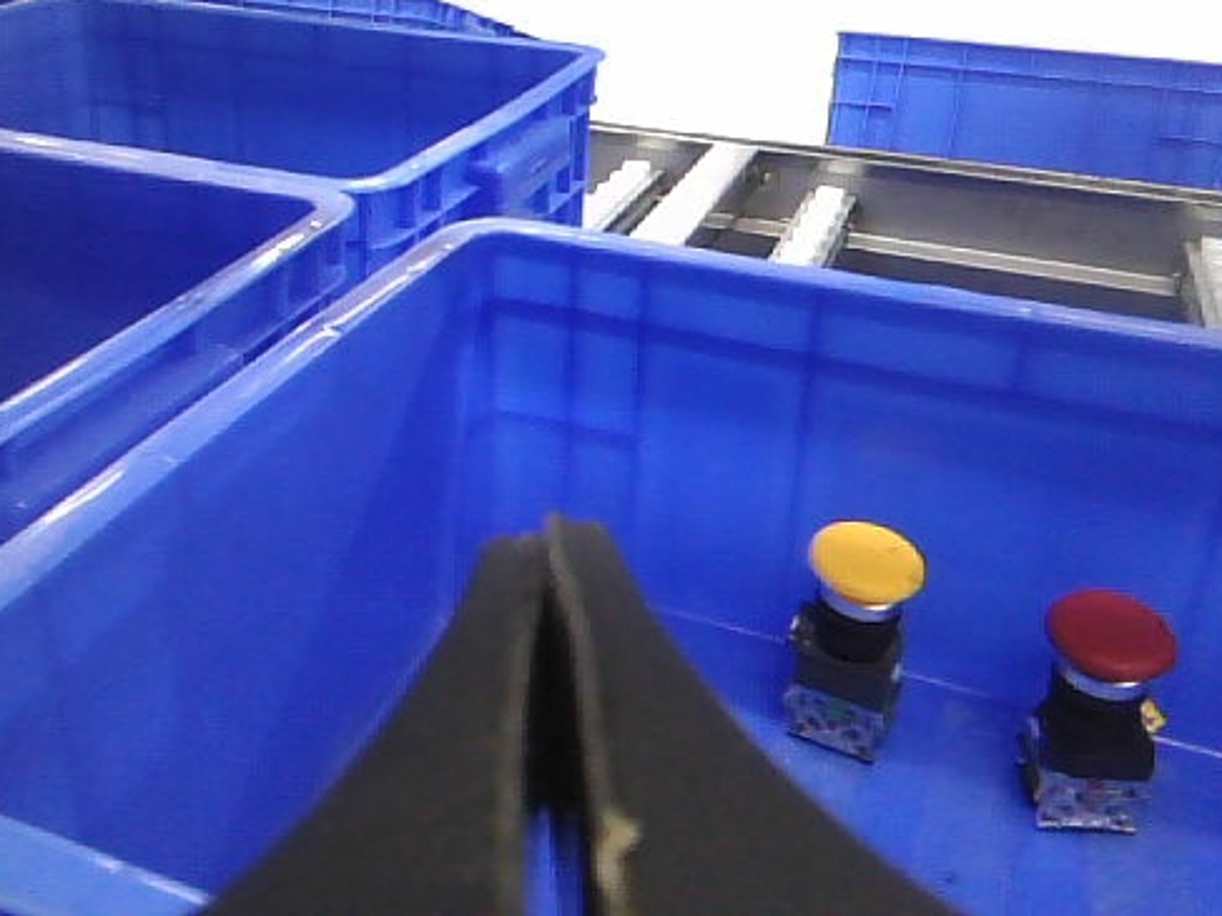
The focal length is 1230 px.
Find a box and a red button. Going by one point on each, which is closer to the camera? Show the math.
Box: at (109, 716), depth ≈ 30.8 cm
Red button: at (1107, 633), depth ≈ 39.7 cm
Compare the depths: 30.8 < 39.7
Closer to the camera: box
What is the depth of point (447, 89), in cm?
82.4
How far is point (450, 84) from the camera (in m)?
0.822
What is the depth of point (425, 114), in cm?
83.7
